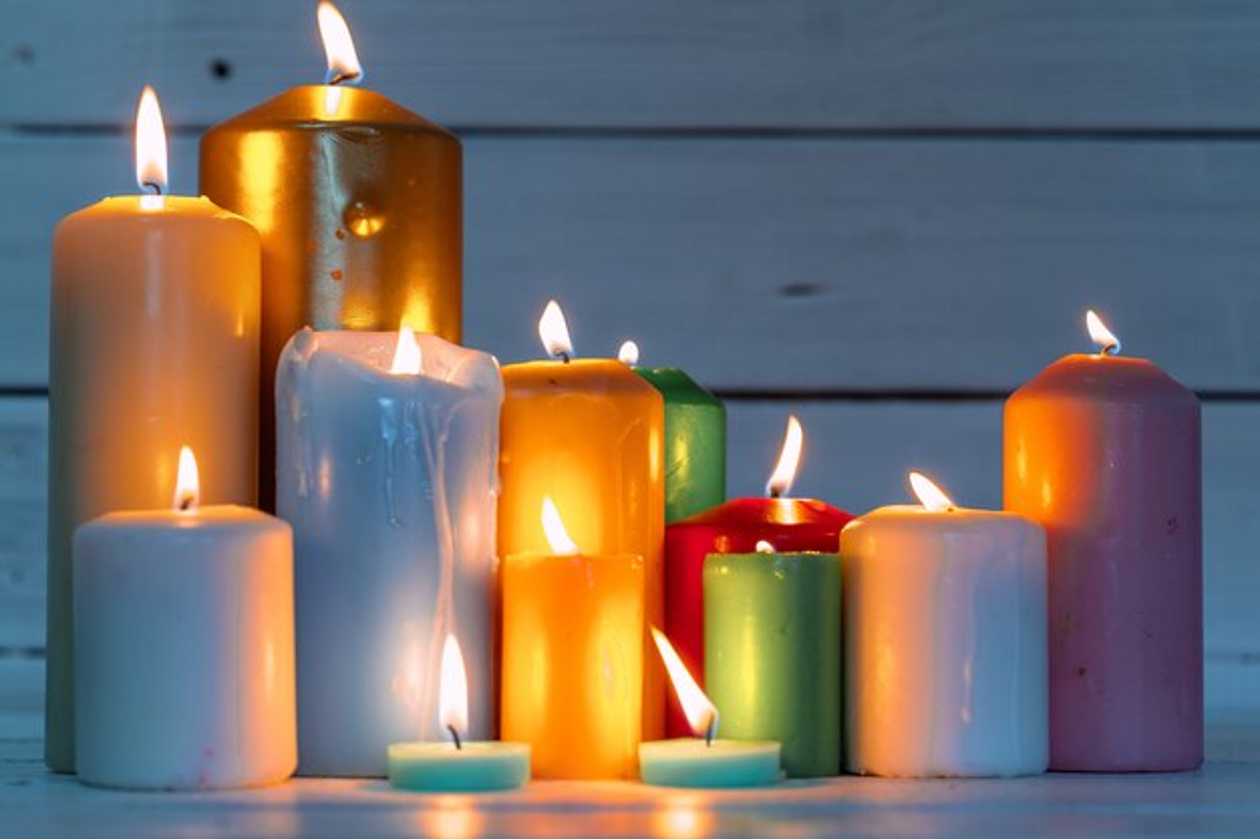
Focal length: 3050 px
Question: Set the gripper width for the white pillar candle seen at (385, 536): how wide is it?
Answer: 0.055 m

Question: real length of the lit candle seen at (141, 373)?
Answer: 0.191 m

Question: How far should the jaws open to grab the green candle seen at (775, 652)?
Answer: 0.038 m

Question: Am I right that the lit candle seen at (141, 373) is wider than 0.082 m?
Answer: No

